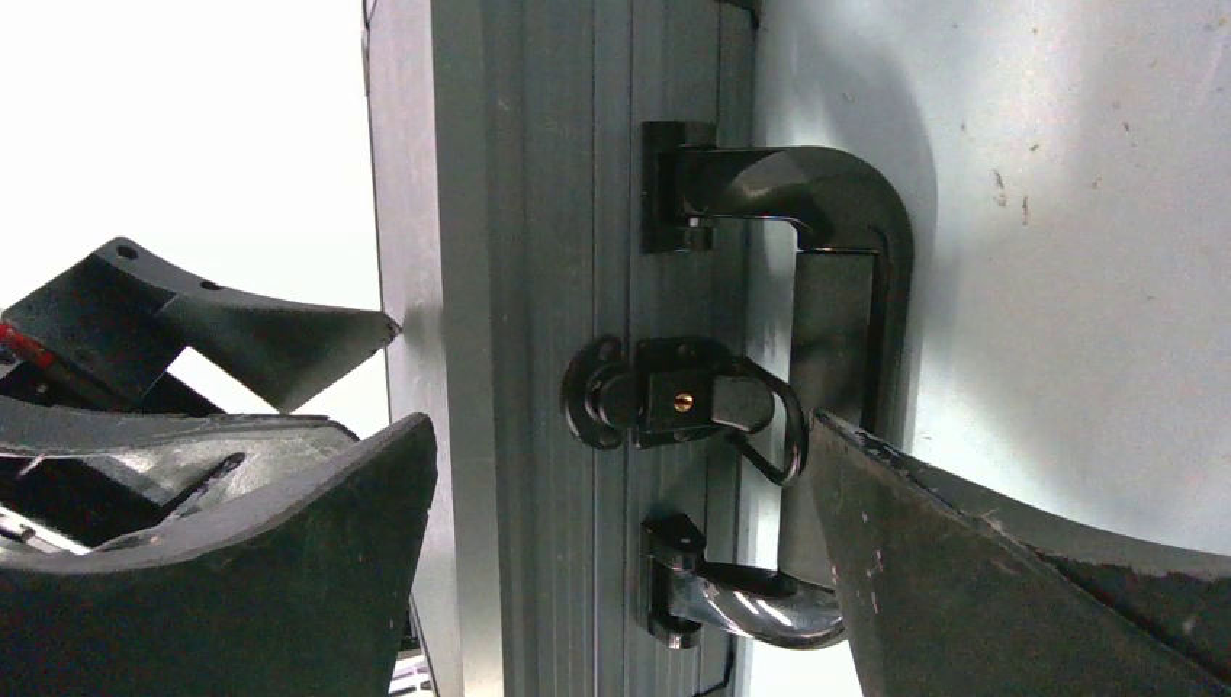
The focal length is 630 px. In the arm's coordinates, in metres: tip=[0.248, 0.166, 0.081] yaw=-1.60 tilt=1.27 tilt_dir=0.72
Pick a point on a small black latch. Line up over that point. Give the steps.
Small black latch: pixel (690, 392)
Spot straight below the gripper: (774, 407)
Gap right in the picture ≈ -0.021 m
Gap up in the picture ≈ 0.001 m
Picture right, in the arm's axes = (cos(yaw), sin(yaw)) = (cos(-1.60), sin(-1.60)) = (-0.029, -1.000)
Picture up, in the arm's axes = (-sin(yaw), cos(yaw)) = (1.000, -0.029)
Move = gap right * picture right + gap up * picture up = -0.021 * (-0.029, -1.000) + 0.001 * (1.000, -0.029) = (0.002, 0.021) m
New position = tip + move = (0.248, 0.166) + (0.002, 0.021) = (0.250, 0.187) m
Length of the move = sqrt(0.002^2 + 0.021^2) = 0.021 m
Lined up to begin with (within 0.02 m)? 0.021 >= 0.02, so no
